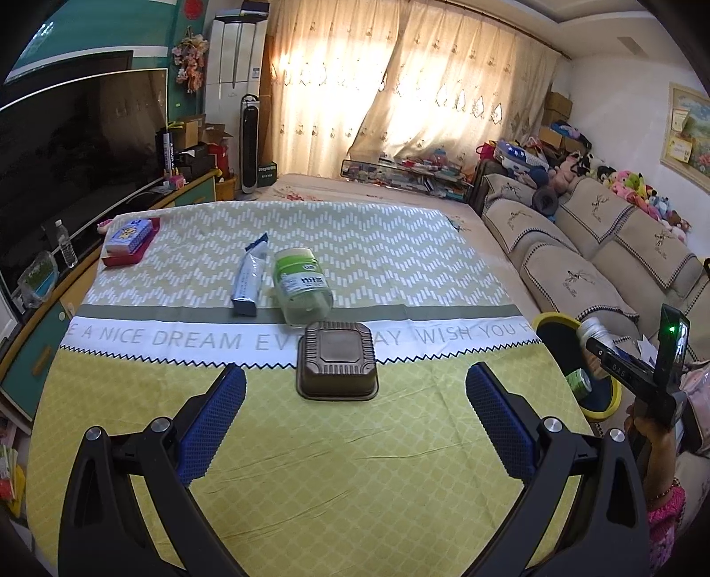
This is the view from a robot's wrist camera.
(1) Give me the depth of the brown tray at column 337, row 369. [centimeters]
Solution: 20 cm
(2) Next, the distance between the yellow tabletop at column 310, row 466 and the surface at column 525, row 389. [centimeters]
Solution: 22 cm
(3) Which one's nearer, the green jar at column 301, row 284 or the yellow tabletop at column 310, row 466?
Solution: the yellow tabletop
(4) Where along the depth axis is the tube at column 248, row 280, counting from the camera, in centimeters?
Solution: 27 cm
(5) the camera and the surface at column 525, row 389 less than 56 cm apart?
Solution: yep
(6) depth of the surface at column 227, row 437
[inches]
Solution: 7 in
